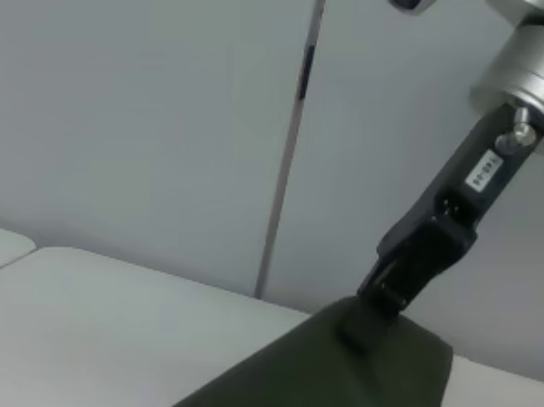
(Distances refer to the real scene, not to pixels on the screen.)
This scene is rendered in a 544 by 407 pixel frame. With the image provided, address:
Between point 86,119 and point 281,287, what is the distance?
19.8 centimetres

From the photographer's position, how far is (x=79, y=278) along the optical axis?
0.799 meters

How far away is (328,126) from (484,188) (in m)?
0.271

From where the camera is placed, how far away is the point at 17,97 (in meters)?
0.860

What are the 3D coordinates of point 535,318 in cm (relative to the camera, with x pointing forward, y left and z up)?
(81.0, -18.1, -7.9)

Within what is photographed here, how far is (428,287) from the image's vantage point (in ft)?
2.709

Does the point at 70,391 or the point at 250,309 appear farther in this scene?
the point at 250,309

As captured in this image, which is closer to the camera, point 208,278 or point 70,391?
point 70,391

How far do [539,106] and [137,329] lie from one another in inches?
12.15

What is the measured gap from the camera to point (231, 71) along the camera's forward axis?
817 millimetres

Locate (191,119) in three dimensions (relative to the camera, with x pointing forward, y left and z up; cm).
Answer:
(83.2, 6.0, 6.4)

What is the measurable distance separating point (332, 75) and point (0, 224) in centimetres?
29.7

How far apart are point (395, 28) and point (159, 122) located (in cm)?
18.9

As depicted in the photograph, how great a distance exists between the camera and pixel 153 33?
2.705 ft

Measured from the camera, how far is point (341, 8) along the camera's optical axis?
2.594 ft

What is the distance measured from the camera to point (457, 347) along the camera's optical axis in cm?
82.7

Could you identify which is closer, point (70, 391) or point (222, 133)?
point (70, 391)

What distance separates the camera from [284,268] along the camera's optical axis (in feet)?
2.756

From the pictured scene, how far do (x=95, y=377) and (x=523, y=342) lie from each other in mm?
324

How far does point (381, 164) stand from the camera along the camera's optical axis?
808 mm

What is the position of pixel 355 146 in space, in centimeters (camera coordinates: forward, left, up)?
(80.9, -6.0, 4.1)
